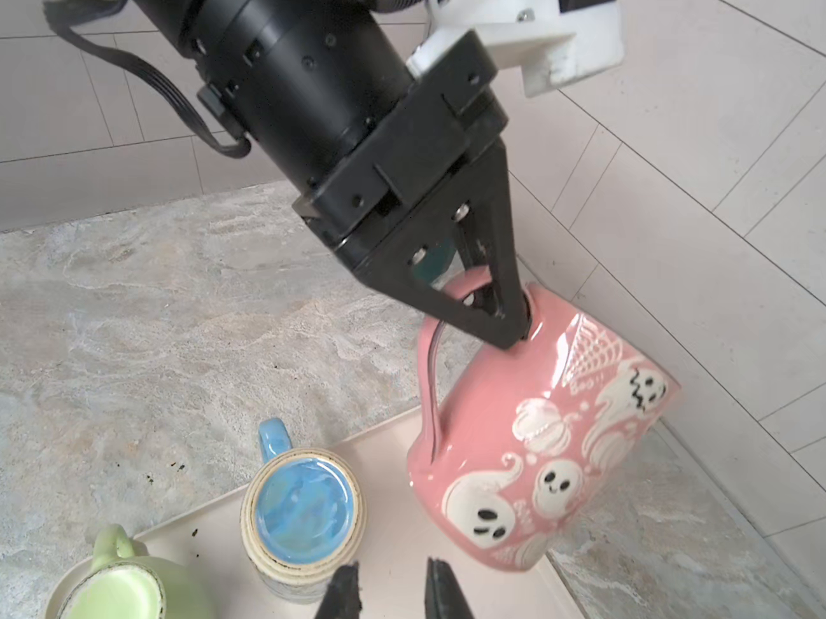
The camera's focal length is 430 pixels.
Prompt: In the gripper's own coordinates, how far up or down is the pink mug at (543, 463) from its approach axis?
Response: 1.6 inches down

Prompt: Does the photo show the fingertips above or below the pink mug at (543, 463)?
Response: below

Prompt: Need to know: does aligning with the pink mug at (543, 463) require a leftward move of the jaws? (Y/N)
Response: N

